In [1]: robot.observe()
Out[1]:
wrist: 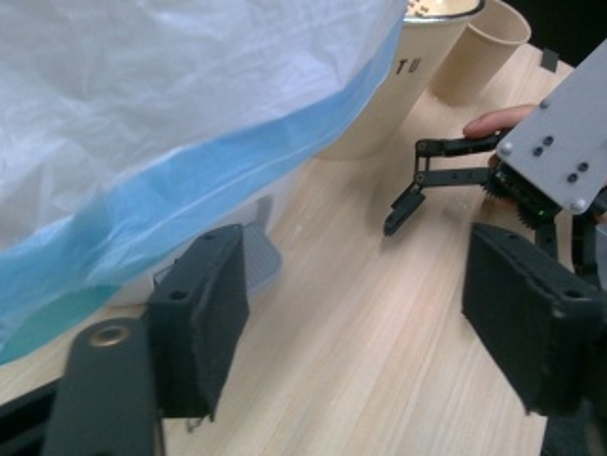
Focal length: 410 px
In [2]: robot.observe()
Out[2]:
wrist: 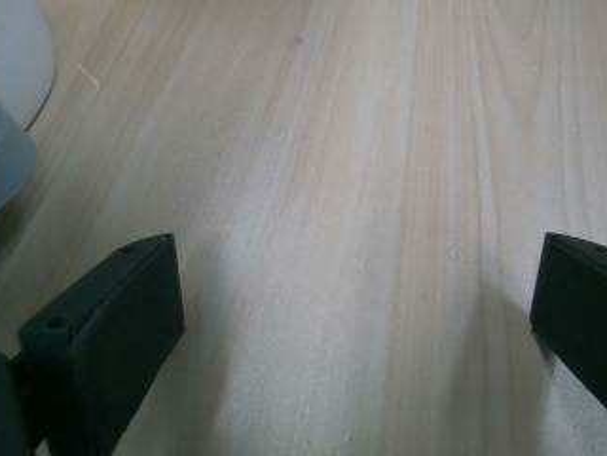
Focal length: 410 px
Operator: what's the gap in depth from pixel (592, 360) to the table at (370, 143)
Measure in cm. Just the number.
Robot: 5.6
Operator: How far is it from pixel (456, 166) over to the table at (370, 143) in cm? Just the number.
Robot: 2.7
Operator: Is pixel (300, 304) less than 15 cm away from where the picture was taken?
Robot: yes
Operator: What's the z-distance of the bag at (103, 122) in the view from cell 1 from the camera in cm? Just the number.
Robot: 9.2
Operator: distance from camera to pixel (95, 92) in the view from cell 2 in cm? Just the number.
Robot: 13.9
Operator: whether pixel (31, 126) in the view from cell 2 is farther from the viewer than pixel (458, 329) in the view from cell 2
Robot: yes
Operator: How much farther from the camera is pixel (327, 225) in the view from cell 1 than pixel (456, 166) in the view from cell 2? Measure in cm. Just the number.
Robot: 18.3
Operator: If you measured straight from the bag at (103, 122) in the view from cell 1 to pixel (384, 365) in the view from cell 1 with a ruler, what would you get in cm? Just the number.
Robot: 22.0
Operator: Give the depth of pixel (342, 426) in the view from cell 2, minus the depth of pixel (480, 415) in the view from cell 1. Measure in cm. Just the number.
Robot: -16.2
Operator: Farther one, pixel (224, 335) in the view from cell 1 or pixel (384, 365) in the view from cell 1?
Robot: pixel (384, 365) in the view from cell 1
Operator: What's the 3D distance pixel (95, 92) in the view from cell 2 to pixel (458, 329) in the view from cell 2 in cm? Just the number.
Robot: 13.4
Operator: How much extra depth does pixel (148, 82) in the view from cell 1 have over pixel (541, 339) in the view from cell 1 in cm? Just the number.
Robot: 2.0
